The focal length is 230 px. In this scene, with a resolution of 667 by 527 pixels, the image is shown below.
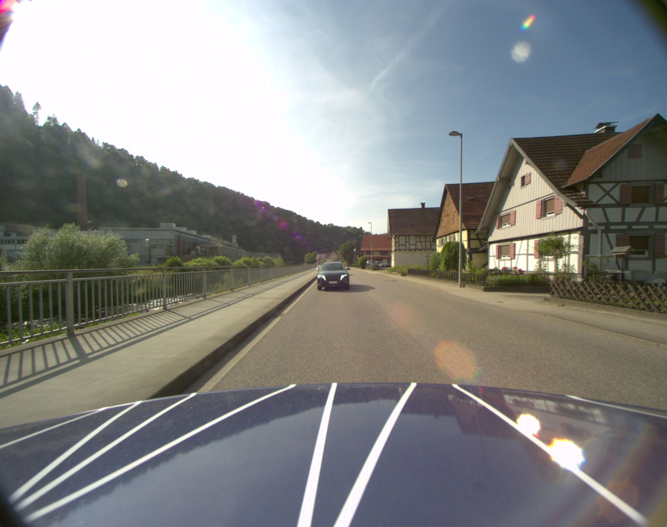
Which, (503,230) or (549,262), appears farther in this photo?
(503,230)

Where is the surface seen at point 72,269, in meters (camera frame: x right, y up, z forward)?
(-32.52, -0.38, 29.05)

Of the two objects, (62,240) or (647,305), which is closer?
(647,305)

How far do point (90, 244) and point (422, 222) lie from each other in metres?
47.6

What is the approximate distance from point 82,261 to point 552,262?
4925 cm

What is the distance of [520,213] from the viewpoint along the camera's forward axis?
16275 millimetres

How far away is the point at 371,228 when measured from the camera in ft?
129

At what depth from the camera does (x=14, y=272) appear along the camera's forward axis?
87.3ft

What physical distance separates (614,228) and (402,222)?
27556mm

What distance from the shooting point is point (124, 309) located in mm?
5493

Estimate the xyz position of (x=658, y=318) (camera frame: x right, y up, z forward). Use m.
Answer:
(6.91, -1.11, 5.00)

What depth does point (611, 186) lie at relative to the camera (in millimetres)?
11482

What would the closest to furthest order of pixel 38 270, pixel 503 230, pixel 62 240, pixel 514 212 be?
pixel 514 212 → pixel 503 230 → pixel 38 270 → pixel 62 240

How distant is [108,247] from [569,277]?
1911 inches

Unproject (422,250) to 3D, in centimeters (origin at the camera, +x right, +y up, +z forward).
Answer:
(1378, 249, 3673)

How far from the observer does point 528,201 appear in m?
15.5

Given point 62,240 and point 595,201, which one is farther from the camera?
point 62,240

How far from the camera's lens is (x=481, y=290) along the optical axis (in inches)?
420

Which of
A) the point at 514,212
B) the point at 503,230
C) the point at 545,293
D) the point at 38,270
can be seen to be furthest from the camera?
the point at 38,270

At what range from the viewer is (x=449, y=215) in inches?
1078

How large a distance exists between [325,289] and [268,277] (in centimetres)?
524

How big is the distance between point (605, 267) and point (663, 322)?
8.05 m

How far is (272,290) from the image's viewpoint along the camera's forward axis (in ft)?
42.3
